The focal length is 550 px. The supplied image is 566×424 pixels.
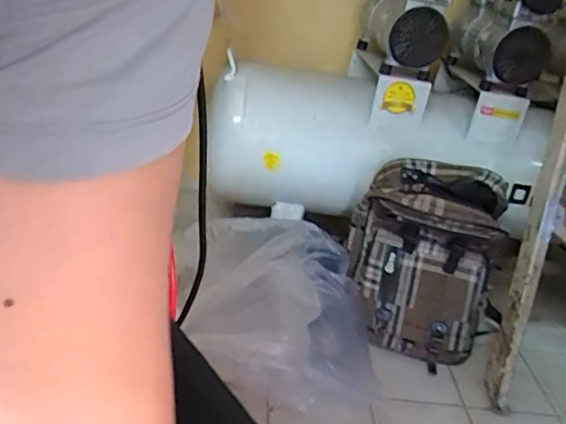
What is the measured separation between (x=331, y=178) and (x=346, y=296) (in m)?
0.292

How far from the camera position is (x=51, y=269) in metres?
0.197

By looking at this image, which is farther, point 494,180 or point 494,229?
point 494,180

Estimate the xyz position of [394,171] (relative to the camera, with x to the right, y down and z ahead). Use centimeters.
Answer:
(22.4, -8.1, 111.2)

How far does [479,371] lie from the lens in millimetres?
1130

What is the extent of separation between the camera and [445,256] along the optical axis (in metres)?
1.119

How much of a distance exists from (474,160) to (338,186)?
289 millimetres

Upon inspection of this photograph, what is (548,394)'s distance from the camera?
3.766 feet

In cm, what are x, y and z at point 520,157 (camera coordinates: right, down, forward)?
(50.7, -11.5, 118.5)

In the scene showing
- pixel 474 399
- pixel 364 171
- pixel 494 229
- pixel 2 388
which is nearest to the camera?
pixel 2 388

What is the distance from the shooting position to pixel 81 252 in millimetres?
201

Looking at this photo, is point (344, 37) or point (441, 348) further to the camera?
point (344, 37)

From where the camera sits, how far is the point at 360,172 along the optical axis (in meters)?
1.218

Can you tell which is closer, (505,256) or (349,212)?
(505,256)

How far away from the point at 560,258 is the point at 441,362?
55.2cm

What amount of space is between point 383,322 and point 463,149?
1.312ft

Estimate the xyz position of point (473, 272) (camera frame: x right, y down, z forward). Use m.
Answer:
(0.382, 0.122, 1.114)

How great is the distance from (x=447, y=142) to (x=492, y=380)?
489 mm

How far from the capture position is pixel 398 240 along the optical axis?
1132 millimetres

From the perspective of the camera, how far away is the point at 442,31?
1011 mm

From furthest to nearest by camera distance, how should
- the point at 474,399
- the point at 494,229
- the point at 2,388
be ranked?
the point at 474,399 → the point at 494,229 → the point at 2,388

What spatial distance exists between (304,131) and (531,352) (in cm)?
70.5

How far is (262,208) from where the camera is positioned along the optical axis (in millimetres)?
1278
